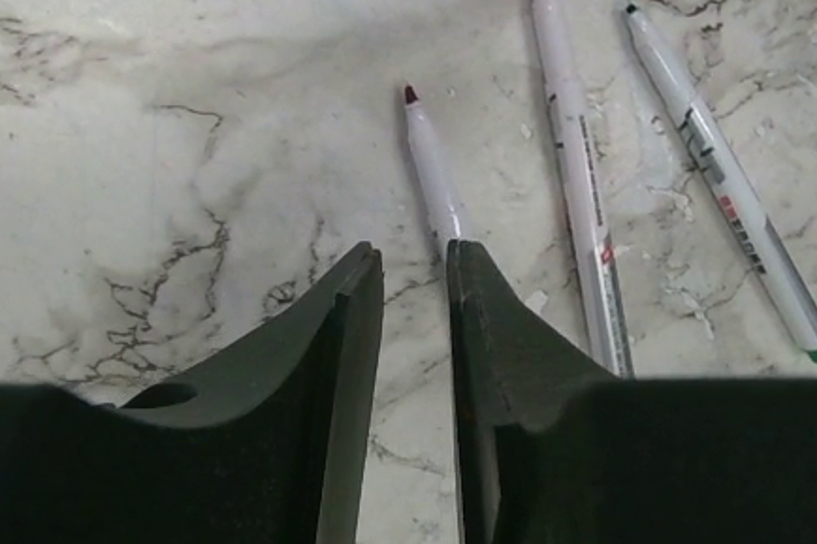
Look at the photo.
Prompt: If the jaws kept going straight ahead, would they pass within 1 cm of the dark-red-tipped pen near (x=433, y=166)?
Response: nope

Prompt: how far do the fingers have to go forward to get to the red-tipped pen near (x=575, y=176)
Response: 4.2 cm

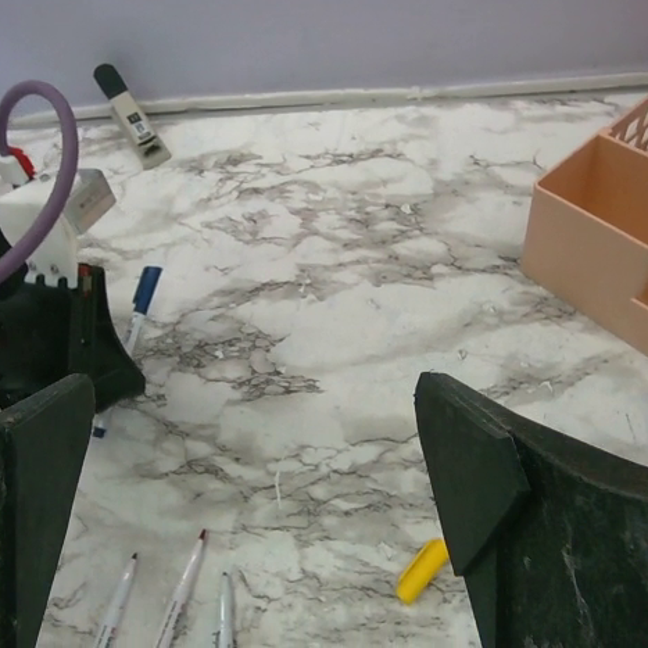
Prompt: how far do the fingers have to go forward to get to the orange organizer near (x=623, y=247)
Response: 14.7 cm

